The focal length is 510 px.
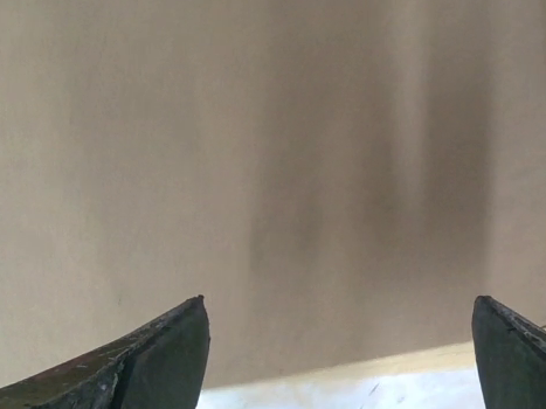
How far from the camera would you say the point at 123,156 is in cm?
22.1

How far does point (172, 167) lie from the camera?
216 millimetres

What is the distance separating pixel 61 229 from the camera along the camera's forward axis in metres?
0.239

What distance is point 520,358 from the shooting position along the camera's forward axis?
98 millimetres

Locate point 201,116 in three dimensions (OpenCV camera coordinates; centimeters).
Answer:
(-2.7, -3.4, 20.7)

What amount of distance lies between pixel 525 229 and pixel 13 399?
0.563ft

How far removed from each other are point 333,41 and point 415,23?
0.030 metres

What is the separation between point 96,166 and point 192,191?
42 mm

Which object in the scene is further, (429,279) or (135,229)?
(135,229)

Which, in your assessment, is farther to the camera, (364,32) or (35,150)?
(35,150)

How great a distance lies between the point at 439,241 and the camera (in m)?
0.194

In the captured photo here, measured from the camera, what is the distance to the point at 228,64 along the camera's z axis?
198 millimetres

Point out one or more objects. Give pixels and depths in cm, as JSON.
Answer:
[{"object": "board", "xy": [208, 127], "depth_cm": 20.8}]

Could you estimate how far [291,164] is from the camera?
0.664 feet

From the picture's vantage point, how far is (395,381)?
8.59 inches

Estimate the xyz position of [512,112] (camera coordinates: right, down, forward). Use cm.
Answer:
(8.6, -3.3, 17.3)

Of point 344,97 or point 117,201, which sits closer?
point 344,97

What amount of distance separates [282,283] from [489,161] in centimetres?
9.9
